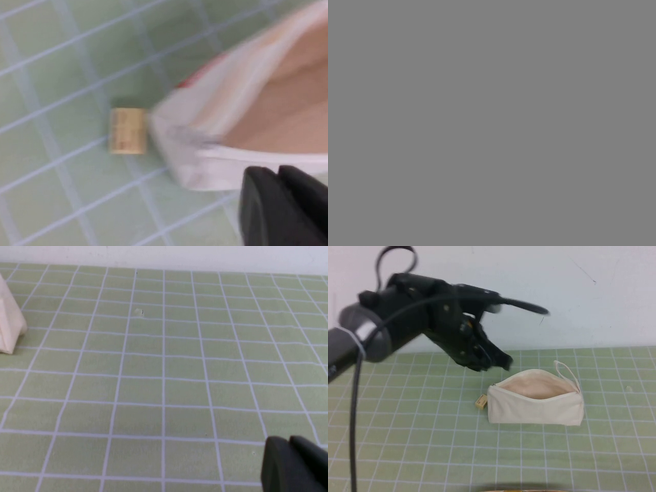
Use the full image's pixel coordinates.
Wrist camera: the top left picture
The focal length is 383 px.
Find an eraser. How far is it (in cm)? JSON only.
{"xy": [128, 130], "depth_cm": 29.2}
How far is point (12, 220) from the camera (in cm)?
28.7
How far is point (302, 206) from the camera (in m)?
0.089
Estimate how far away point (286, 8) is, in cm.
31.9
